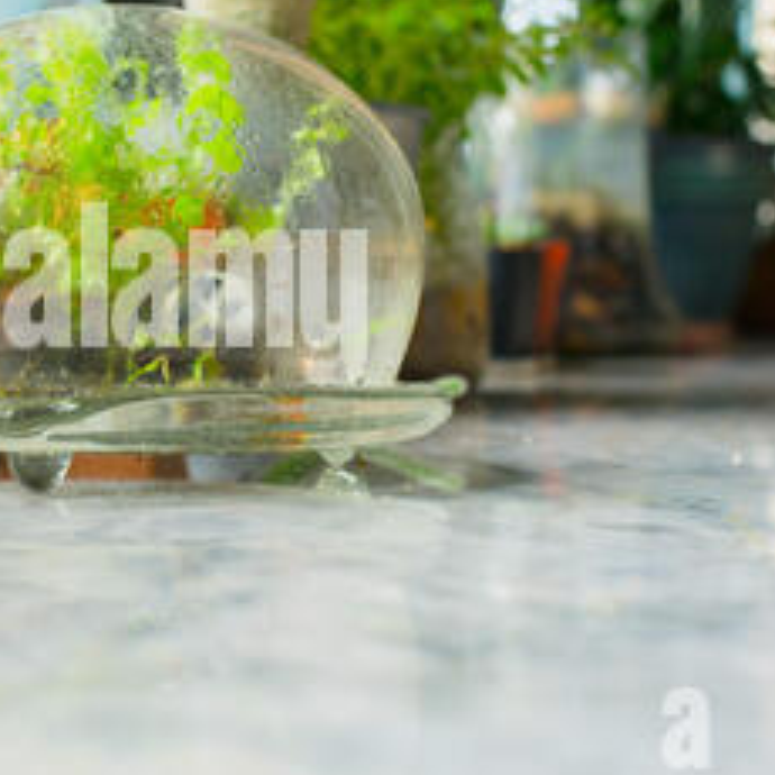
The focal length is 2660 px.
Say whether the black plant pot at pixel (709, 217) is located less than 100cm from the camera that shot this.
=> No.
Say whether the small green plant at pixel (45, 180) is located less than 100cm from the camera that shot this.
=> Yes.
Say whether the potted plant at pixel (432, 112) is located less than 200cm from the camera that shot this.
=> Yes.
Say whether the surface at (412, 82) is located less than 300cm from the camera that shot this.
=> Yes.
